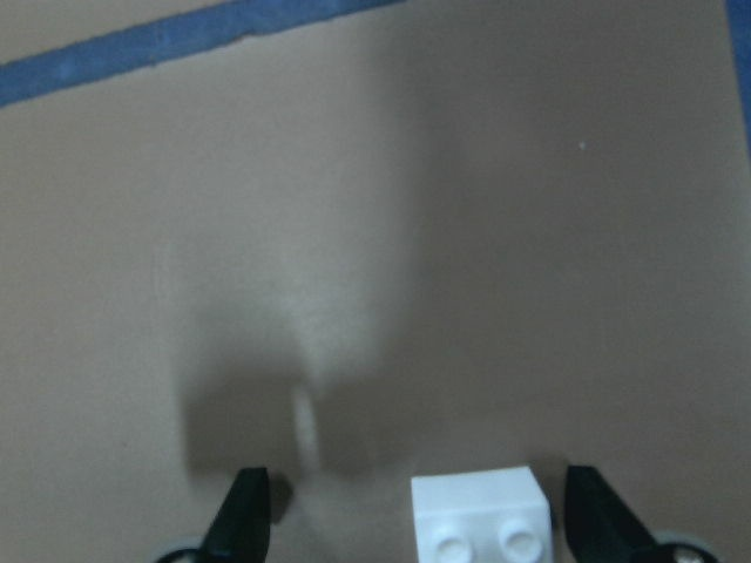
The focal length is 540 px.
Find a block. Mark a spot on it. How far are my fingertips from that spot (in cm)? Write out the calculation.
Where the fingertips would meet: at (420, 478), depth: about 16.0 cm
Block: at (484, 516), depth: about 13.3 cm
Forward = object depth - fingertip depth = 13.3 - 16.0 = -2.7 cm
Right of the fingertips: about 1.3 cm
Down from the fingertips: about -0.1 cm
Straight-line distance = sqrt(forward^2 + right^2 + down^2) = sqrt((-2.7)^2 + 1.3^2 + (-0.1)^2) = 3.0 cm
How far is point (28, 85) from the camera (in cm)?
14.4
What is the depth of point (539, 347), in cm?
14.9
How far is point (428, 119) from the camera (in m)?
0.14
